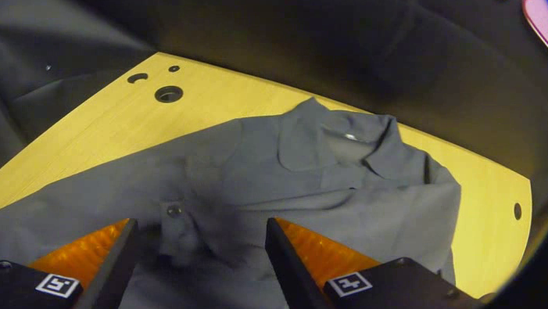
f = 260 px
point (12, 51) depth value (centimeters): 30.6
camera range to the grey shirt at pixel (322, 174) (centimeters): 34.5
the yellow table at pixel (103, 127) observed depth (centimeters): 34.1
camera range to point (386, 231) (centimeters): 29.7
front-most of point (275, 51), point (205, 210): point (205, 210)
sensor-to-point (318, 167) distance (centimeters): 35.3
point (12, 51) to the yellow table at pixel (103, 127) straight line (centimeters): 41.2
depth to point (62, 146) (centimeters): 29.8
